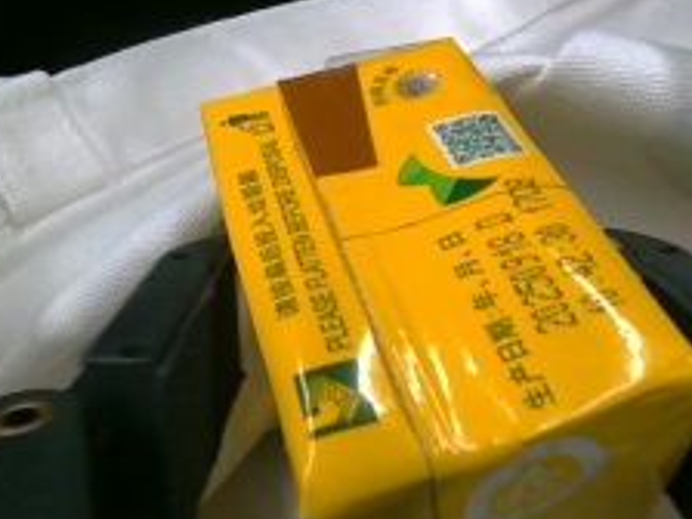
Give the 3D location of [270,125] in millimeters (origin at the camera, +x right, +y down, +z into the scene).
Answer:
(-9, -17, 84)

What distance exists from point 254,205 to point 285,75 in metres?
0.122

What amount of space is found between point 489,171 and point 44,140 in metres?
0.101

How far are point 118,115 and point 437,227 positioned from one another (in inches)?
4.09

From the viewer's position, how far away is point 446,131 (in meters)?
0.083

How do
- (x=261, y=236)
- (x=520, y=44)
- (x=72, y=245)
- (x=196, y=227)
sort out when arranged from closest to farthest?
(x=261, y=236) → (x=196, y=227) → (x=72, y=245) → (x=520, y=44)

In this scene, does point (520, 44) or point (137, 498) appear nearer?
point (137, 498)

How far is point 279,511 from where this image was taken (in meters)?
0.157

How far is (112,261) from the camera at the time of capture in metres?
0.125

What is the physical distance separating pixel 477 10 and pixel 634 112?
0.319 ft

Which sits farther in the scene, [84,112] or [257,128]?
[84,112]

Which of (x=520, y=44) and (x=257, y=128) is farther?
(x=520, y=44)

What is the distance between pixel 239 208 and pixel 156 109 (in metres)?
0.095

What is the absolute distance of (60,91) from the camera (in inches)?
5.73

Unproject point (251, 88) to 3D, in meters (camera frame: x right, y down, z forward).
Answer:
(-0.026, -0.047, 0.183)

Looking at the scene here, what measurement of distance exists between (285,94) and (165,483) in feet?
0.157

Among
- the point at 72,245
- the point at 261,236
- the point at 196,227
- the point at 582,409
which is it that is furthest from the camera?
the point at 72,245

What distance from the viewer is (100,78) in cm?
15.5

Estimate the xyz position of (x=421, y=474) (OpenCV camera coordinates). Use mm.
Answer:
(6, 16, 50)

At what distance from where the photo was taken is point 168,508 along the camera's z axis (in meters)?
0.070

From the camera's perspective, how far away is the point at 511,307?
5.7 centimetres

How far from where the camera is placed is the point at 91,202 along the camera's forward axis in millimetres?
138

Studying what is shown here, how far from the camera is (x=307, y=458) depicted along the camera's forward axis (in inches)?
2.03
